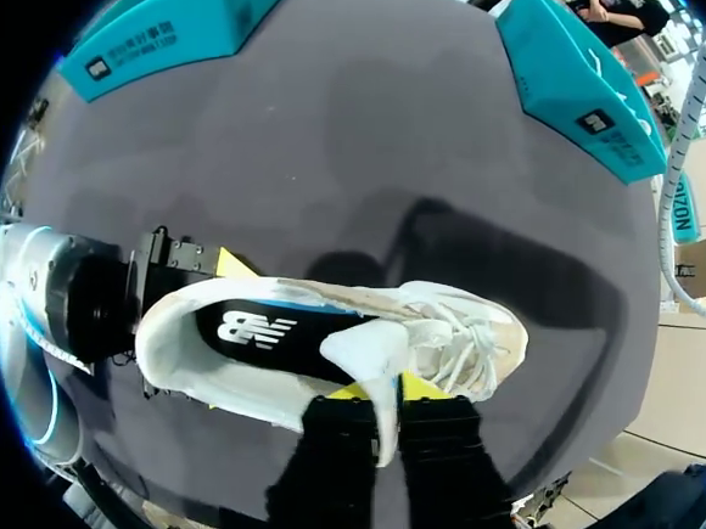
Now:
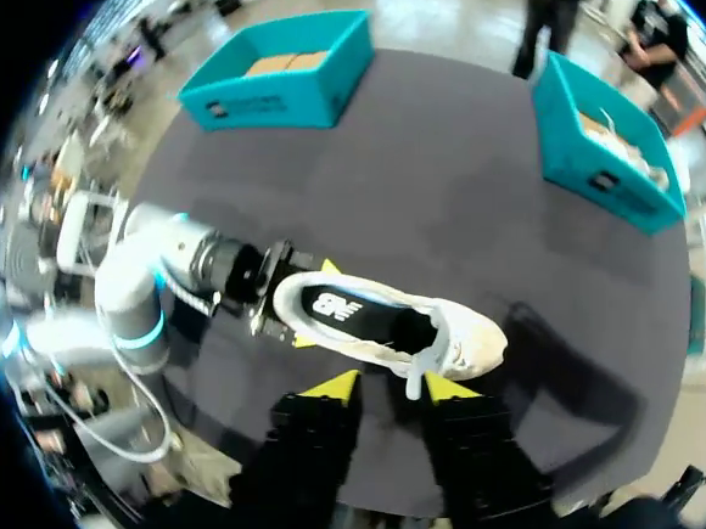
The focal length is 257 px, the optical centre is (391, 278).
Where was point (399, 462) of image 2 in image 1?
[398, 494]
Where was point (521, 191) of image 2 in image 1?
[501, 126]
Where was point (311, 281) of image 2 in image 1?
[198, 301]
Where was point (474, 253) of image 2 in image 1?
[455, 208]
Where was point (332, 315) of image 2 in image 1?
[252, 343]
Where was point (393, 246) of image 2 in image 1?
[334, 207]
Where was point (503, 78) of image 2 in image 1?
[460, 6]
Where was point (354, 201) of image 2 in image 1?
[267, 145]
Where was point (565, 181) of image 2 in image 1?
[548, 120]
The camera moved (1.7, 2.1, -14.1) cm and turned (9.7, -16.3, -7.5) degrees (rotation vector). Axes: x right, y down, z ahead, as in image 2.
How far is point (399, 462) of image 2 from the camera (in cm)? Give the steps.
In image 1: (398, 494)
Lens distortion: too large to triangulate
Depth ~ 31.7 cm
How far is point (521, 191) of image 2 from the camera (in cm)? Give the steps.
In image 1: (501, 126)
Lens distortion: too large to triangulate
Depth ~ 38.9 cm
